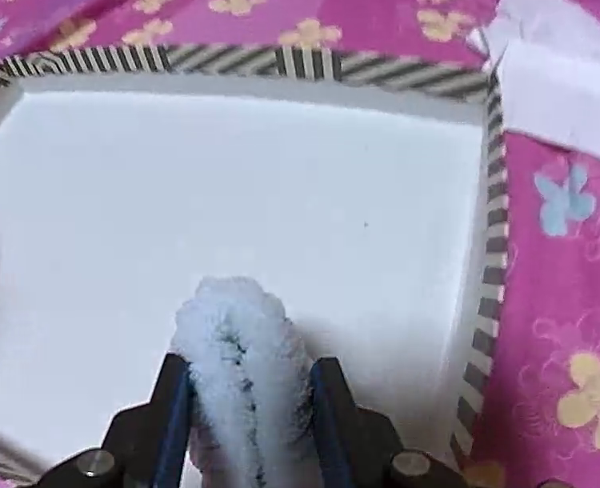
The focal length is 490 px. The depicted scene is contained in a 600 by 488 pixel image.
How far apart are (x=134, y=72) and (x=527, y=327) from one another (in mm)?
256

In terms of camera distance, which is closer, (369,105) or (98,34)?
(369,105)

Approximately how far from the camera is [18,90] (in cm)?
31.4

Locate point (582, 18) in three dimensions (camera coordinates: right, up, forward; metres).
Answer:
(0.190, 0.146, 0.260)

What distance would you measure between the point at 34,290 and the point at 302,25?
0.798 ft

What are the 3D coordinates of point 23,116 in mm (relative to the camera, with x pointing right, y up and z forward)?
(-197, 93, 303)

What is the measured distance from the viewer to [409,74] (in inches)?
8.94

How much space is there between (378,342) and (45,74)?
0.28 metres

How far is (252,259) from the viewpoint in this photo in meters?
0.21

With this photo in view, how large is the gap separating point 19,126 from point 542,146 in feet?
1.08

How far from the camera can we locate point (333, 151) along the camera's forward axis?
240 mm

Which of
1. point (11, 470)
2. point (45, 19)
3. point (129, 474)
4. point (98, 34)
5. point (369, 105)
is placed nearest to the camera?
point (129, 474)

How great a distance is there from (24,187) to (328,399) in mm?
246

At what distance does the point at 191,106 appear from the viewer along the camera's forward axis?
0.900 feet

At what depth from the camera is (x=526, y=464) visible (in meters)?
0.15

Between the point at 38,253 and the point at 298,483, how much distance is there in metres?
0.20

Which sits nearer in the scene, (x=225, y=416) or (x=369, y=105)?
(x=225, y=416)

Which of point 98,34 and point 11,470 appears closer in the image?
point 11,470

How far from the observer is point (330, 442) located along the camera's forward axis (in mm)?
89

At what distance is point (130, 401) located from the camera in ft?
0.59

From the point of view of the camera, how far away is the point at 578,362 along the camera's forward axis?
0.541 feet

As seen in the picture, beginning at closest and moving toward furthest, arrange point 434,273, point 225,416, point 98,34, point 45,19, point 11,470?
point 225,416 < point 11,470 < point 434,273 < point 98,34 < point 45,19

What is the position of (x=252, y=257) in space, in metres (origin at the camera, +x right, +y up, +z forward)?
(-0.021, -0.006, 0.211)
